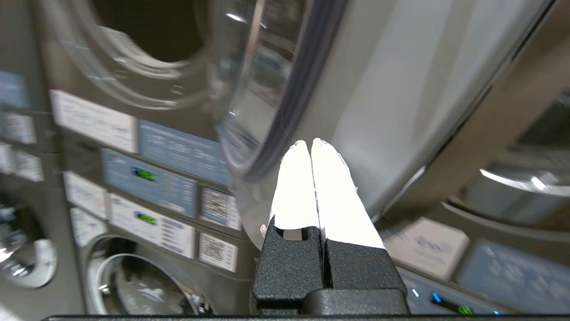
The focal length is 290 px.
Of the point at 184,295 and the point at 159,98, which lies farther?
the point at 184,295

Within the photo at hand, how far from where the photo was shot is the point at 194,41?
1.967 feet

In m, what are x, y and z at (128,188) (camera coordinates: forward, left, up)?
(0.755, 0.414, -0.072)

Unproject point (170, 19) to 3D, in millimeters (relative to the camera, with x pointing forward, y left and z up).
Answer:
(617, 247, 301)

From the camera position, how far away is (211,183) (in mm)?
653

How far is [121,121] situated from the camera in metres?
0.684

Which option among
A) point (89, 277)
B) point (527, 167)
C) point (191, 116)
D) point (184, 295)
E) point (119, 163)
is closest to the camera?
point (527, 167)

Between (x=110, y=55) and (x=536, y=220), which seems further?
(x=110, y=55)

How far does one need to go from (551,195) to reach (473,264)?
147 mm

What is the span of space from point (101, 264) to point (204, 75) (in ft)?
2.538

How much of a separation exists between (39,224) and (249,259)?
85.9cm

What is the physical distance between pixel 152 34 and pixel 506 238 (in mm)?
764

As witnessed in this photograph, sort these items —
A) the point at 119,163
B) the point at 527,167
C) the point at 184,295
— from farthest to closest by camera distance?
1. the point at 184,295
2. the point at 119,163
3. the point at 527,167

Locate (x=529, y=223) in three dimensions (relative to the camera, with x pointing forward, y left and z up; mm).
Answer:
(404, -342, -89)

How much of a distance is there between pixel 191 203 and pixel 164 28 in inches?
15.62

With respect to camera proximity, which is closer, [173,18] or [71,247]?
[173,18]

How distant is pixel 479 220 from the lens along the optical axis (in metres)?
0.430

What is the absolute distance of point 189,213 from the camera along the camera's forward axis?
2.325 ft

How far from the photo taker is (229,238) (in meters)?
0.697

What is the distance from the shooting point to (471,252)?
448mm

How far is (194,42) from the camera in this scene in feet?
1.969

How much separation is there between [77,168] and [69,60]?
30.2cm

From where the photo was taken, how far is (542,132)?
0.368 m
